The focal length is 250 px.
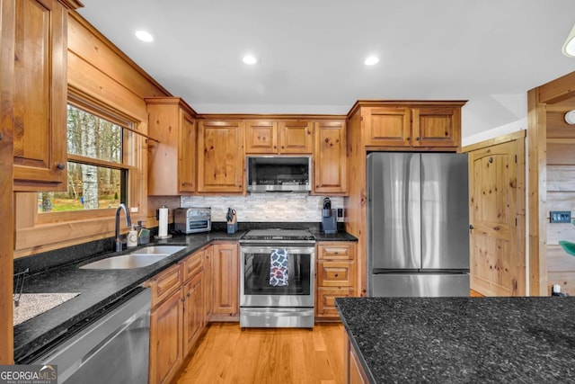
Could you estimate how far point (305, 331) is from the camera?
2504 mm

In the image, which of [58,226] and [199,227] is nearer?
[58,226]

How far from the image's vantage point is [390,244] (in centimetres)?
234

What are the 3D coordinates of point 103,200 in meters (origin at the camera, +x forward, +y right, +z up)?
(2.01, -1.50, -0.07)

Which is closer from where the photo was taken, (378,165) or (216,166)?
(378,165)

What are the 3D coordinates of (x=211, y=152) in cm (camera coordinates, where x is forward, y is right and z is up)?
(297, -92, 48)

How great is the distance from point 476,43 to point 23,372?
2.98 m

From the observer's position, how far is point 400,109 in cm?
253

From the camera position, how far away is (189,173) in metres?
2.75

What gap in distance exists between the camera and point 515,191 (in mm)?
2939

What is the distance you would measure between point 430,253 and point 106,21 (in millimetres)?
3153

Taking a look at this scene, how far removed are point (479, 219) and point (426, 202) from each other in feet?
6.30

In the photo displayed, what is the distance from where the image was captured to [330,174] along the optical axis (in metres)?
2.97

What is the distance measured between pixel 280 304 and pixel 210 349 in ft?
2.43

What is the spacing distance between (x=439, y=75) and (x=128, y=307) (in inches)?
118

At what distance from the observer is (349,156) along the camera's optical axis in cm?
293

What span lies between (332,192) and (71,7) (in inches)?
99.9

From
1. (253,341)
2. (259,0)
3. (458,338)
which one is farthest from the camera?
(253,341)

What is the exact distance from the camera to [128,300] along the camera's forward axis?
4.03 feet

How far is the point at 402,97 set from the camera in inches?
114

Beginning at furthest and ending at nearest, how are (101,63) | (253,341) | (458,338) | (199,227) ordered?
1. (199,227)
2. (253,341)
3. (101,63)
4. (458,338)

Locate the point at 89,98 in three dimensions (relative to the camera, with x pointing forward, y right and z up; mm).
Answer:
(1747, -1404, 662)

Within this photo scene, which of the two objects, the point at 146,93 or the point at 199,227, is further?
the point at 199,227
